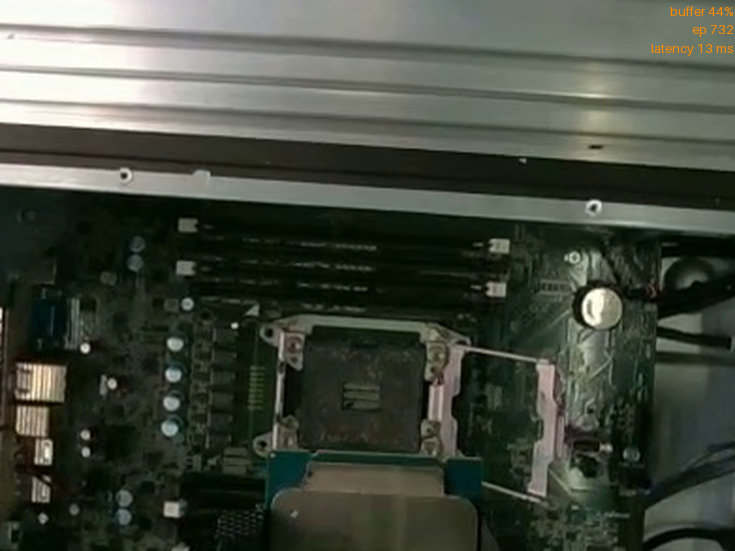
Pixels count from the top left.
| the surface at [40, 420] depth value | 13.2 inches |
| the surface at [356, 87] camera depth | 15.3 inches |
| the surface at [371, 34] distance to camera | 15.3 inches |
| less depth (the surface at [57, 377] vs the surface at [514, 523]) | The surface at [514, 523] |
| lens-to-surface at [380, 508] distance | 6.0 inches |
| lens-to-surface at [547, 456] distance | 12.5 inches |
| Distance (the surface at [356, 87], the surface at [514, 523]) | 11.1 inches |
